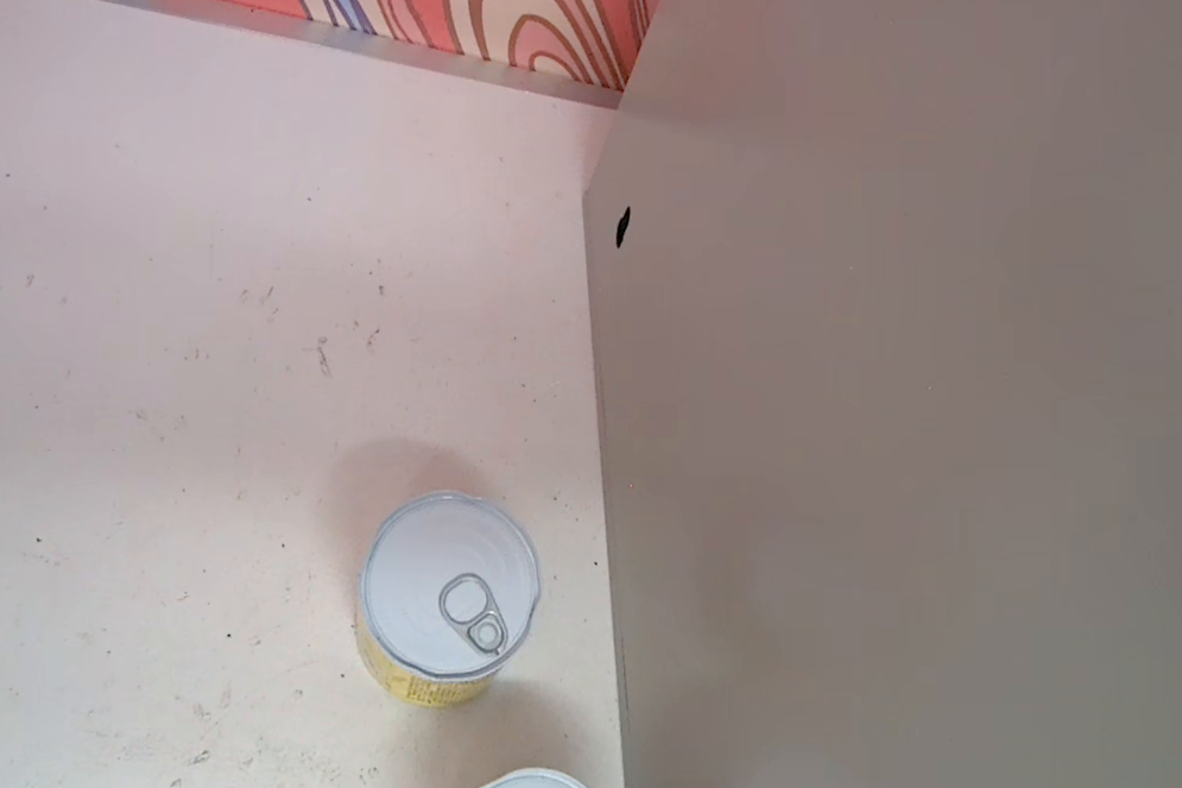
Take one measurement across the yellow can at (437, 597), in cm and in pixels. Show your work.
Real size ≈ 7.0 cm
Opposite edges: (362, 574), (529, 627)
Size in the image = √((529 - 362)² + (627 - 574)²) = 175 px
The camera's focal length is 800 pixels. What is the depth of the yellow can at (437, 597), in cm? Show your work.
Distance from the camera = focal length × real size / size in the image = 800 × 7.0 / 175 = 32.0 cm
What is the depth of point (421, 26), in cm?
53.5
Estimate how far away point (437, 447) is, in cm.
41.5
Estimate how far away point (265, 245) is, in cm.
43.2
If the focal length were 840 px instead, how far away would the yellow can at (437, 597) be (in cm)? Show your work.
Distance from the camera = focal length × real size / size in the image = 840 × 7.0 / 175 = 33.6 cm
